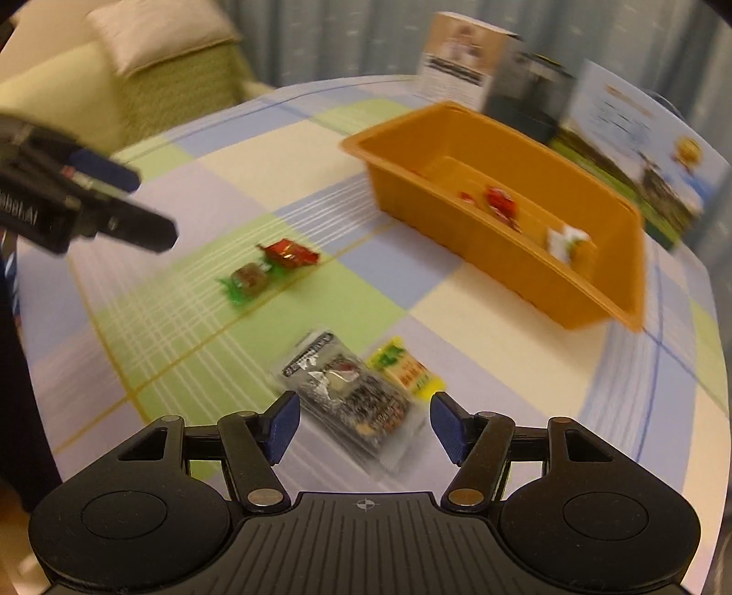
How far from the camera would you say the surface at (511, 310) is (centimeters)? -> Approximately 25.0 centimeters.
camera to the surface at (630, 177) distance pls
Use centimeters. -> The depth is 38.3 centimeters.
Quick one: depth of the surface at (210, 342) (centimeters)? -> The surface at (210, 342) sits about 19.5 centimeters away.
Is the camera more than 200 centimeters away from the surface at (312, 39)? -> No.
